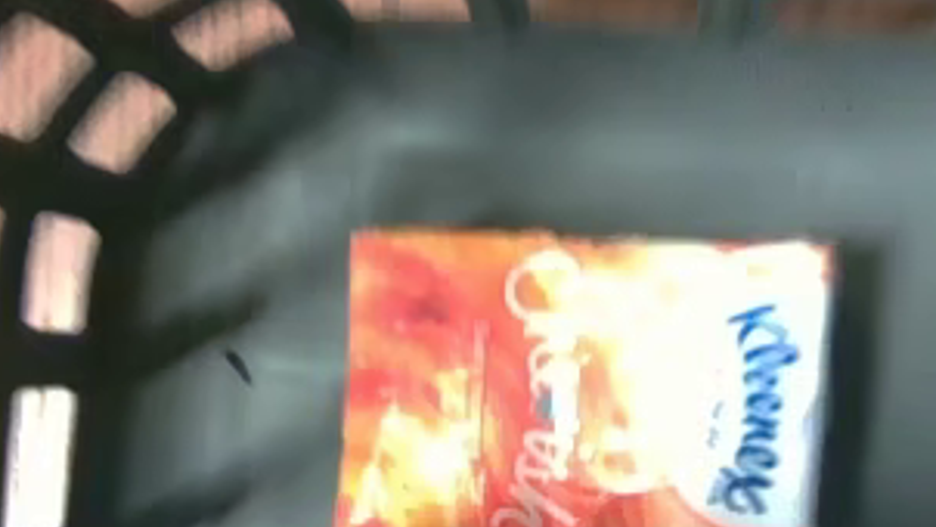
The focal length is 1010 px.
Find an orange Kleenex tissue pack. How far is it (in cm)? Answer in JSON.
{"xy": [584, 423], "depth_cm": 15.1}
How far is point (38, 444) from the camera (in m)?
0.170
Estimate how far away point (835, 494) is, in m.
0.173
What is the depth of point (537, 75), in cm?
17.7
